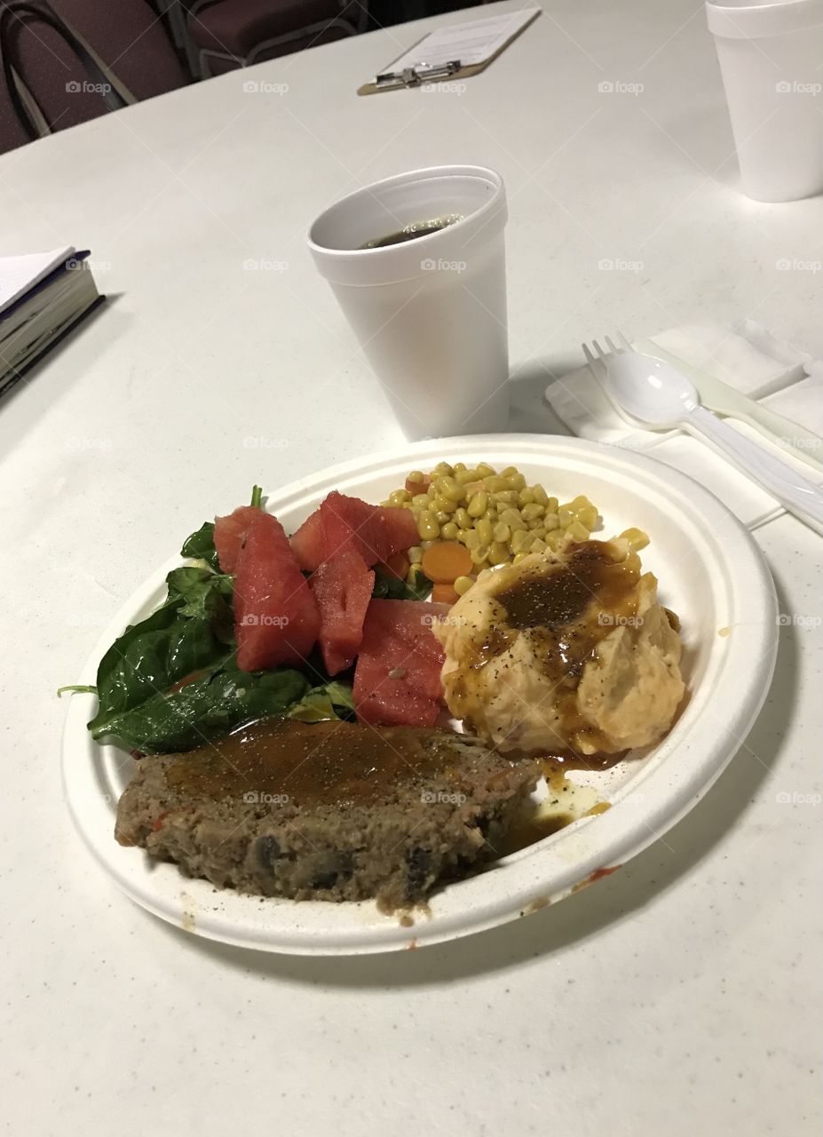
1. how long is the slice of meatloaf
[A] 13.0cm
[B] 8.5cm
A
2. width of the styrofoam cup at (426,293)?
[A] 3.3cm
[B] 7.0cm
B
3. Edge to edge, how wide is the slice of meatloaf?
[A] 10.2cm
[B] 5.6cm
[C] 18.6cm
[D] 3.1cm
B
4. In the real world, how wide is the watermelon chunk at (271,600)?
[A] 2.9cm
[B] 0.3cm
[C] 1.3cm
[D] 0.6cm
A
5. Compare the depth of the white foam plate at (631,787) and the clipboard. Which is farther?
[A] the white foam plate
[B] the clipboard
B
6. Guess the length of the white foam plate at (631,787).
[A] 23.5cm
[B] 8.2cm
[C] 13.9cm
A
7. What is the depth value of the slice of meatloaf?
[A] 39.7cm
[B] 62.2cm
A
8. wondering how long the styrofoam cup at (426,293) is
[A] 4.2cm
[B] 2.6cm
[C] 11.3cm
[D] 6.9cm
C
